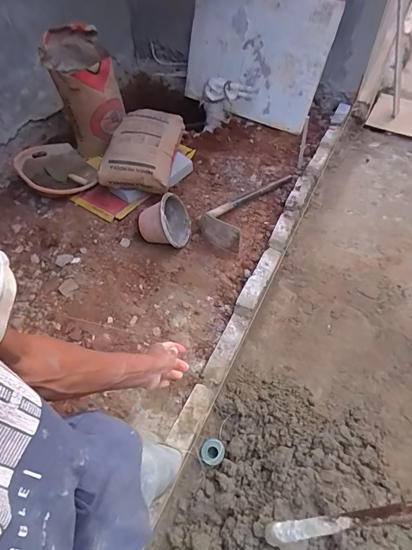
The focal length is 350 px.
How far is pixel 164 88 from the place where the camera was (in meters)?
2.479

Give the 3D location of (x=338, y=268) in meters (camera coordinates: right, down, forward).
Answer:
(0.687, -0.033, 1.798)

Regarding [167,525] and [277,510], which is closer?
[277,510]

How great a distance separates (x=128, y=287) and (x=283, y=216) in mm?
855

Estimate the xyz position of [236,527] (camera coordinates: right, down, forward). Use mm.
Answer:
(96, 796, 1093)

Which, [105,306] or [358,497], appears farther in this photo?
[105,306]

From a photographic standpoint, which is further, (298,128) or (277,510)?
(298,128)

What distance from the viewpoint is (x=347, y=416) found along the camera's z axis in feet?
4.530

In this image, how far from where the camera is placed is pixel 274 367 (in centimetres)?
150.8

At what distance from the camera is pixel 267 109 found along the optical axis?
2.067 m

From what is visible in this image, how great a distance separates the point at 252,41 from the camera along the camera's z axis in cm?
185.4

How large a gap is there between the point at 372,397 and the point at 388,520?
0.660m

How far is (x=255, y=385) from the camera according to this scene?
145.8 centimetres

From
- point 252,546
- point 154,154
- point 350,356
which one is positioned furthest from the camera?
point 154,154

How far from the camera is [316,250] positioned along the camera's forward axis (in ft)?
6.076

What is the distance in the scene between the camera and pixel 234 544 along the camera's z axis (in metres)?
1.070

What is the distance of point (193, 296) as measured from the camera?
156.8cm

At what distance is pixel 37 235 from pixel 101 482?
1.572 m

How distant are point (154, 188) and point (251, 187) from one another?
1.716 feet

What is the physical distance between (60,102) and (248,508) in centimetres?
221.2

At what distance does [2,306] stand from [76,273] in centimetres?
134.4

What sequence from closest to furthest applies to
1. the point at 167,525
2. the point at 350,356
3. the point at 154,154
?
the point at 167,525, the point at 350,356, the point at 154,154

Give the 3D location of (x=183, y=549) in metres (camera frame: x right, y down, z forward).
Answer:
(-0.073, 0.900, 1.137)
